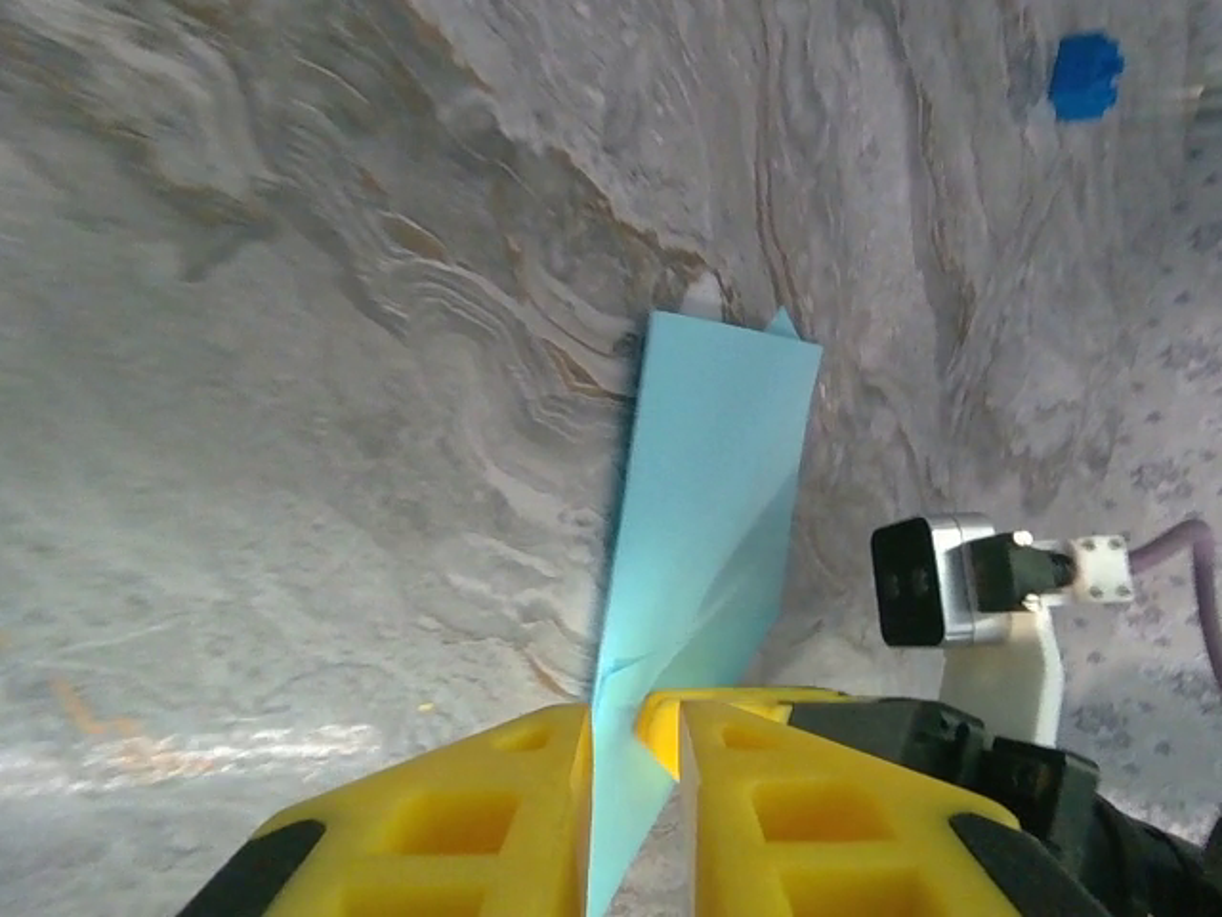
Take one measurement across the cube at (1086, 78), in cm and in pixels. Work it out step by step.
Actual size ~ 3.3 cm
Opposite edges: (1052, 71), (1118, 85)
Size in the image = sqrt((1118 - 1052)**2 + (85 - 71)**2) = 67 px
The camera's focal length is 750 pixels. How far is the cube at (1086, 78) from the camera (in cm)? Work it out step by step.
Distance = focal length * actual size / size in the image = 750 * 3.3 / 67 = 36.9 cm
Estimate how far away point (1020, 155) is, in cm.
37.3
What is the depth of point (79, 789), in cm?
12.4
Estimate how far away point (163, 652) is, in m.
0.129
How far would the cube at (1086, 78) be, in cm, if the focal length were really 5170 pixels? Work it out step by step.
Distance = focal length * actual size / size in the image = 5170 * 3.3 / 67 = 254.6 cm
